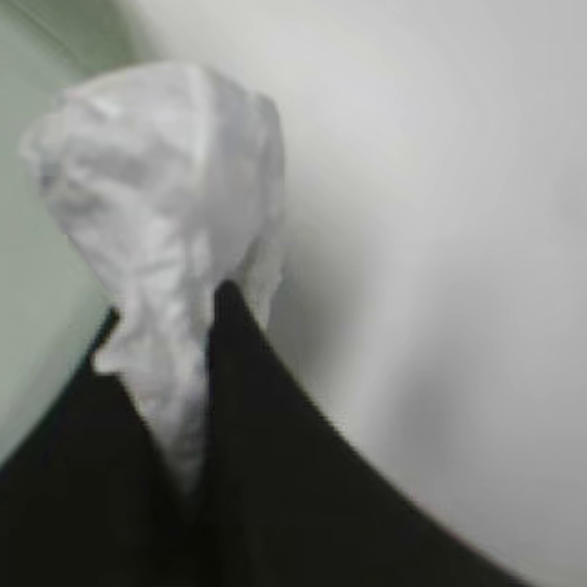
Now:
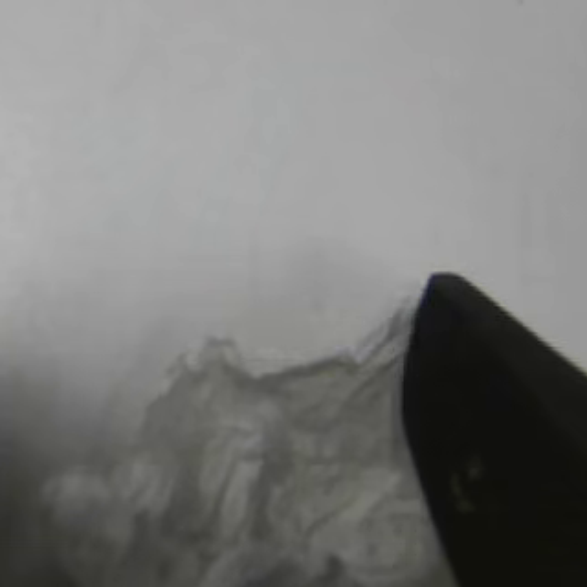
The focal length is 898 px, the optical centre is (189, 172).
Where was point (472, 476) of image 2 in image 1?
on the gripper
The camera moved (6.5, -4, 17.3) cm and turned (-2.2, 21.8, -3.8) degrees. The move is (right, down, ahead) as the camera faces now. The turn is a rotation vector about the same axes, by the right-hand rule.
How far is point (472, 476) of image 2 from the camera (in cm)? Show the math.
Match in image 1: it moves with the camera, so can't triangulate
Depth ≈ 10.1 cm
